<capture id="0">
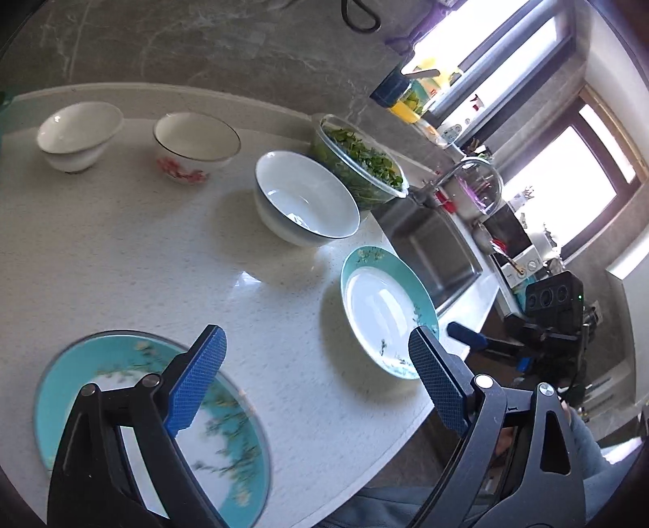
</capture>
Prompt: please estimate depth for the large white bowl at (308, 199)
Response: roughly 40.6 cm

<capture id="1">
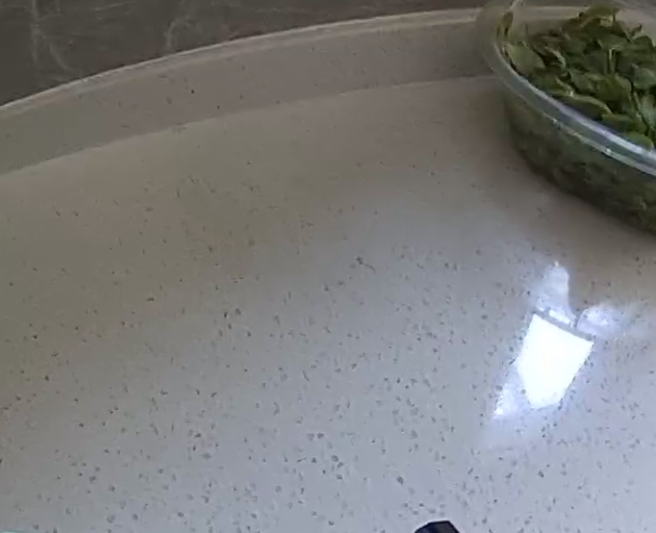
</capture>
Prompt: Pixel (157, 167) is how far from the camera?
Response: roughly 44.2 cm

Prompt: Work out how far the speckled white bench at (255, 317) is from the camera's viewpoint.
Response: roughly 34.3 cm

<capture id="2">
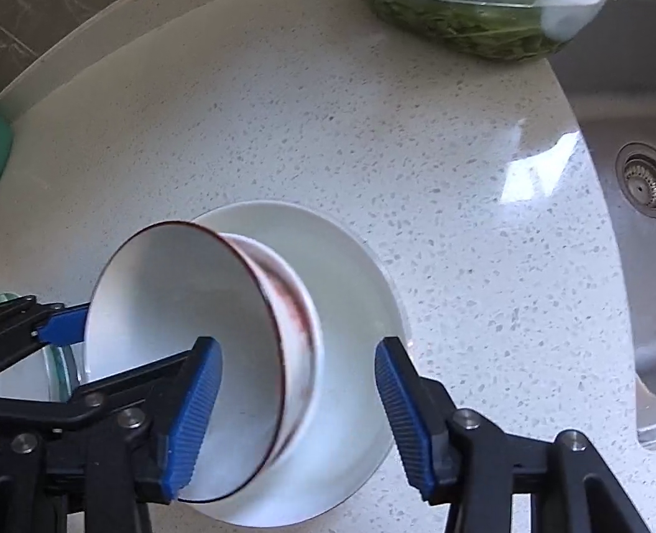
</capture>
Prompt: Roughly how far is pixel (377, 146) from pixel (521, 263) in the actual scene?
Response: roughly 11.5 cm

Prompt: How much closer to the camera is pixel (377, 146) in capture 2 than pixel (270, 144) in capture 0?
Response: 22.3 cm

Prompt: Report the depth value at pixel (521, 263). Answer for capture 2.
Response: roughly 18.7 cm

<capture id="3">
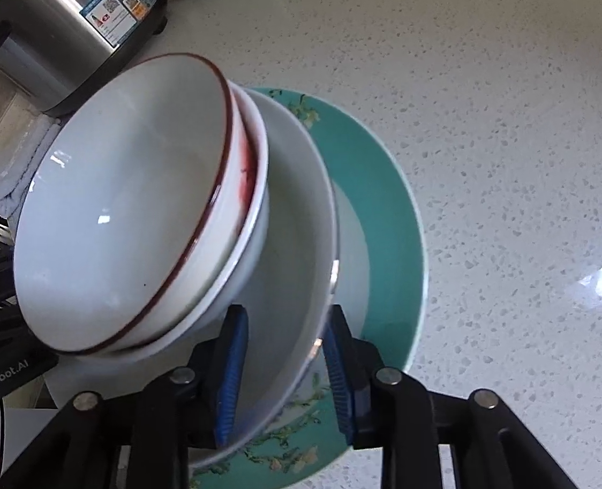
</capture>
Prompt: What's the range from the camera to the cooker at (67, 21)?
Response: roughly 21.2 cm

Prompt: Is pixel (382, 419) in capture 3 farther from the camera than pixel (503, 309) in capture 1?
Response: nope

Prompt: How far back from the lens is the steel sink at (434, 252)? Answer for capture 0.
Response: roughly 118.9 cm

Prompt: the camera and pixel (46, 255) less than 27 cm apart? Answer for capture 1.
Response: nope

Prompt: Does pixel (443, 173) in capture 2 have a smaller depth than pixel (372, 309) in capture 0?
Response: yep

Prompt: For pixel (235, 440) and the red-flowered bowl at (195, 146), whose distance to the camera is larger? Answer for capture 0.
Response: the red-flowered bowl at (195, 146)

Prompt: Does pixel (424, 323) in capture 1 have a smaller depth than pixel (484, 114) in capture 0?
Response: yep

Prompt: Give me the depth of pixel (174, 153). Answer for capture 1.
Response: roughly 45.3 cm

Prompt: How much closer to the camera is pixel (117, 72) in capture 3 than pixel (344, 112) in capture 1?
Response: 17.7 cm

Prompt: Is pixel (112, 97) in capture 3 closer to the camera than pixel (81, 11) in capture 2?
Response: yep

